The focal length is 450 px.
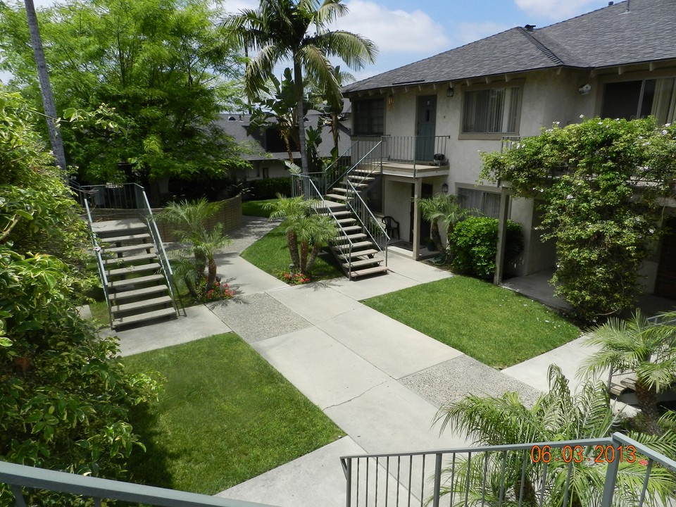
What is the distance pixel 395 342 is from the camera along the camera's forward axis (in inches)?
359

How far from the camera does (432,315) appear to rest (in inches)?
406

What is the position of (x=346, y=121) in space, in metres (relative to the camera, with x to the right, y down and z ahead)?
(0.62, -9.37, 32.09)

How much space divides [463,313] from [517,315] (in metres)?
1.20

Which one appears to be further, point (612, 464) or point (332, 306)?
point (332, 306)

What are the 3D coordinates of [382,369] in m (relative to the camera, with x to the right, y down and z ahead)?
(0.80, 2.07, 8.08)

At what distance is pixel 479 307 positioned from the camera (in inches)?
424

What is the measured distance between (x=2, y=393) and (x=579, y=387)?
7.91m

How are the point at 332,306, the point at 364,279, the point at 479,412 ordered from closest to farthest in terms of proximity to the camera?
the point at 479,412 < the point at 332,306 < the point at 364,279

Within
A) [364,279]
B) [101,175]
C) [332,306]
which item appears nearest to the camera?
[332,306]

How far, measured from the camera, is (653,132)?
28.7ft

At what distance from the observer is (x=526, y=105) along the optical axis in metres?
12.0

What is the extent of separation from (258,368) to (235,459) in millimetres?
2331

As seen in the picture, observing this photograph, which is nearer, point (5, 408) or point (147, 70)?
point (5, 408)

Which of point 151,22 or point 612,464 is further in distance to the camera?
point 151,22

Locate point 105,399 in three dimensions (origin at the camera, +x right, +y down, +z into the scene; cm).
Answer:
(-185, 117, 361)

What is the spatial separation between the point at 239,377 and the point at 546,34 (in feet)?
45.7

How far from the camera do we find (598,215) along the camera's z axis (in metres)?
9.39

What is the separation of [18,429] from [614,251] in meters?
10.2

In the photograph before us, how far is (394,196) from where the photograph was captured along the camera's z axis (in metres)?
17.6

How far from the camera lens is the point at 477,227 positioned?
12477 millimetres

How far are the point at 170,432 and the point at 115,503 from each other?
7.80ft

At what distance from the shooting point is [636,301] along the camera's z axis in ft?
31.0
